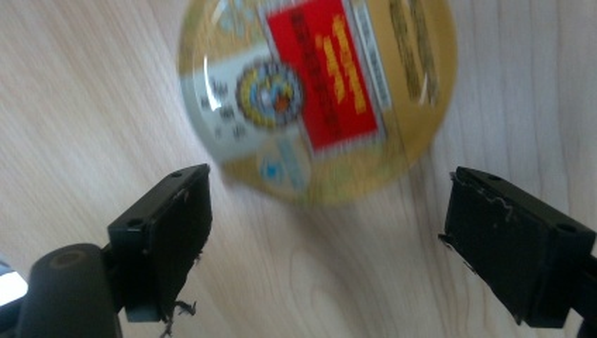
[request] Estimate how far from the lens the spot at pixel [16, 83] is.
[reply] Depth: 10.7 centimeters.
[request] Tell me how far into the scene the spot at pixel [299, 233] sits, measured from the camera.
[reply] Depth: 12.4 centimeters.
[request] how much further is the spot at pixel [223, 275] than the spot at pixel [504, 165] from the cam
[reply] 2.6 centimeters more distance.
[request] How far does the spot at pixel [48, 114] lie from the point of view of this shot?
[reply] That's 11.1 centimeters.
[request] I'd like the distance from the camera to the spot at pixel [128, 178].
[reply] Around 11.9 centimeters.
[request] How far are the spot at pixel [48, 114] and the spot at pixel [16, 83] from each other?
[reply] Estimated: 1.4 centimeters.
